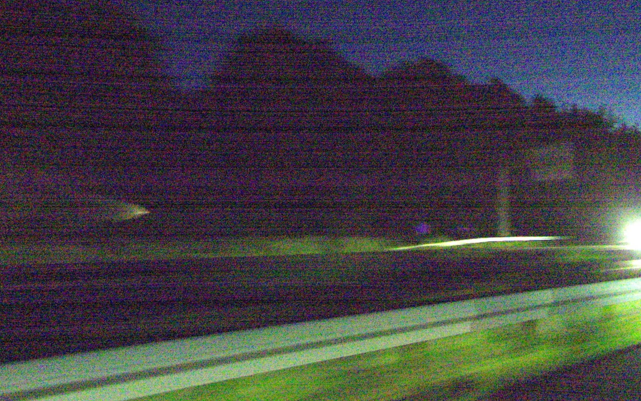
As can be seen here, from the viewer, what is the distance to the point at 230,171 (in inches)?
1078

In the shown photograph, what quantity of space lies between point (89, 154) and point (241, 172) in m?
9.47

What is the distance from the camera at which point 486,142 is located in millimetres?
43755

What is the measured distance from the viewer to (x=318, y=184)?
31.9 metres

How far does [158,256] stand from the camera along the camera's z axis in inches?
791

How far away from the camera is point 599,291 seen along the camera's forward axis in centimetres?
518

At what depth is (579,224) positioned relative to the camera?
51916 millimetres

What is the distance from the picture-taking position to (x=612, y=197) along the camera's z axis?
5456 cm

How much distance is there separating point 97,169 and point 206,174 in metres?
6.80

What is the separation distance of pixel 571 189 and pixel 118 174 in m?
50.9

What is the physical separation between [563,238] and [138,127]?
41.3 meters

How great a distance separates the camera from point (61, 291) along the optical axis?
432cm

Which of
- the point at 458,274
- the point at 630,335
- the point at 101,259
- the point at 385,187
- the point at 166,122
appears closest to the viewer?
the point at 630,335

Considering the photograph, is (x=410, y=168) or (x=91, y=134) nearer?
(x=91, y=134)

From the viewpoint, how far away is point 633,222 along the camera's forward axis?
198 feet

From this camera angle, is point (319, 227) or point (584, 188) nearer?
point (319, 227)

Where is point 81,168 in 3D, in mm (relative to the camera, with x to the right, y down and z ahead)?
(-13778, -1759, 22599)

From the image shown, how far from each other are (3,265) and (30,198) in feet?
20.5

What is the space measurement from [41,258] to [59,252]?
760 millimetres

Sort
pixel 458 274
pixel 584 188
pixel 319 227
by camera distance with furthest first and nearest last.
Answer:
pixel 584 188 → pixel 319 227 → pixel 458 274

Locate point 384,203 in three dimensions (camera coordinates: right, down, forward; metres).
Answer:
(5.55, 0.24, 34.76)

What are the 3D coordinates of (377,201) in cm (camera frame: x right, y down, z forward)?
(481, 10, 3416)

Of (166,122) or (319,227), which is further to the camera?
(319,227)
